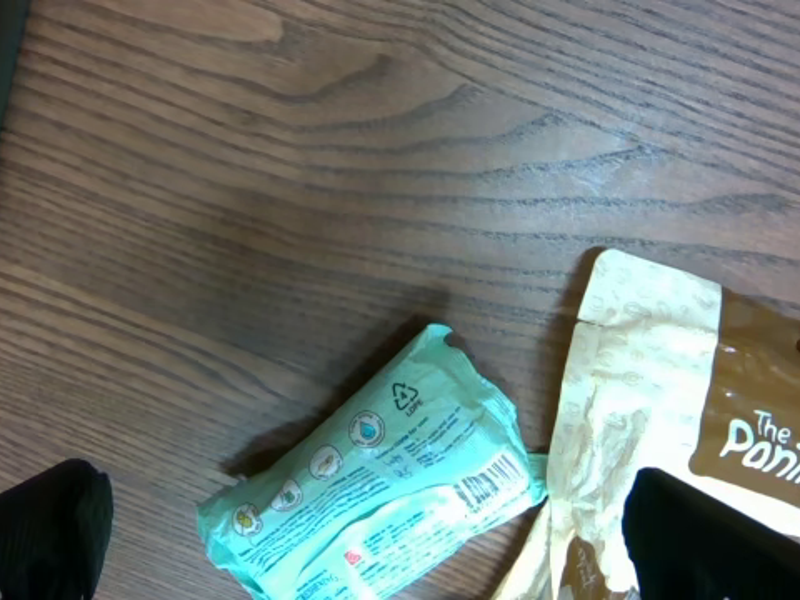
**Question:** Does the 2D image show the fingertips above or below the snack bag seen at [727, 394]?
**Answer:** below

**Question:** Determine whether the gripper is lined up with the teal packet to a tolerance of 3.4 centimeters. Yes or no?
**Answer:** no

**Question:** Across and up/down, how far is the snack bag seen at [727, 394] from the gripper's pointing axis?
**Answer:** 11.8 centimeters right; 3.0 centimeters down

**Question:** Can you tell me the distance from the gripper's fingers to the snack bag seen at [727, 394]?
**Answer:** 14.0 centimeters

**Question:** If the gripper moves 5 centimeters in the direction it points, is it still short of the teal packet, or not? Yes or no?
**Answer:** yes

